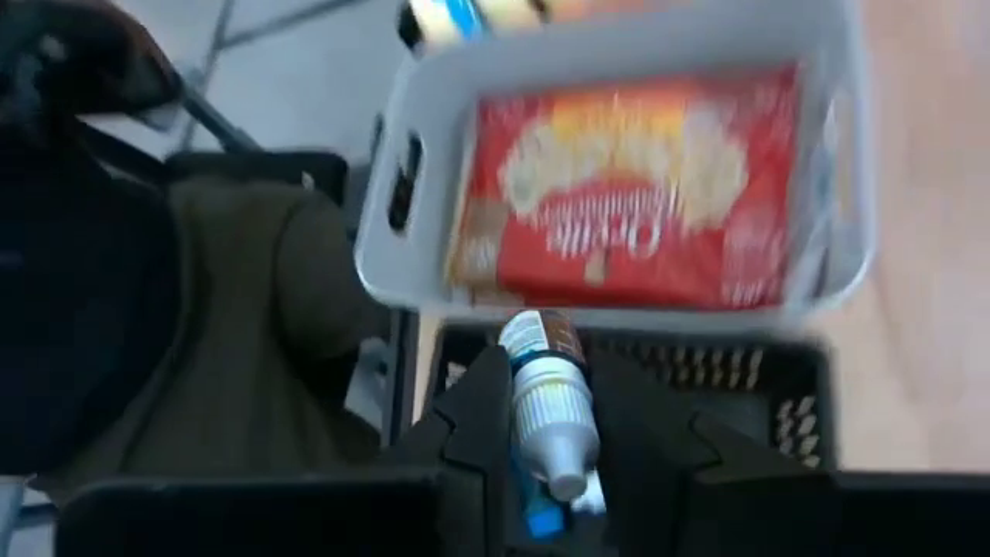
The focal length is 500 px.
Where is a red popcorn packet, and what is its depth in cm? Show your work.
Location: (624, 214)
Opposite edges: (468, 182), (786, 188)
Size in pixels = √((786 − 468)² + (188 − 182)²) = 318 px
Actual size ≈ 14.9 cm
Distance = focal length × actual size ÷ size in pixels = 500 × 14.9 ÷ 318 = 23.4 cm
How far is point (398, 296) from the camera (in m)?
0.220
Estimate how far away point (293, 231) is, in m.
0.628
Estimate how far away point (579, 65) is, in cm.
24.4
